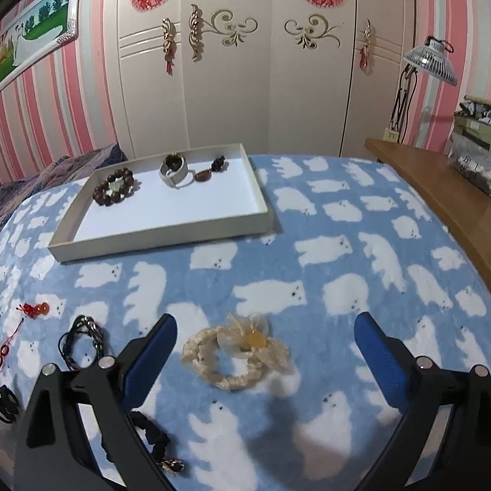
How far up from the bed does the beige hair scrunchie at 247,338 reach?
Roughly 36 mm.

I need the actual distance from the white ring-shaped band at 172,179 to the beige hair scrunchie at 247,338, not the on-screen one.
Roughly 298 mm.

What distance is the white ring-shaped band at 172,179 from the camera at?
Roughly 361 mm.

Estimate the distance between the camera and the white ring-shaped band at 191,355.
Roughly 168 mm.

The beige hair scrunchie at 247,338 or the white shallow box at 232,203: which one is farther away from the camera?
The white shallow box.

